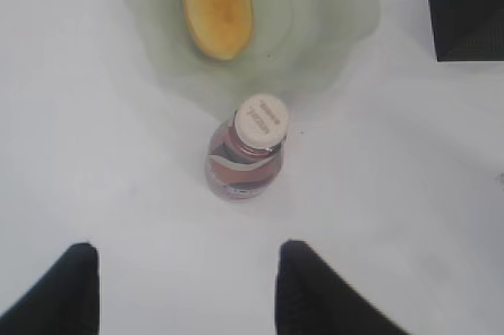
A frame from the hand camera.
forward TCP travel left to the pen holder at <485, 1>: 34.5 centimetres.
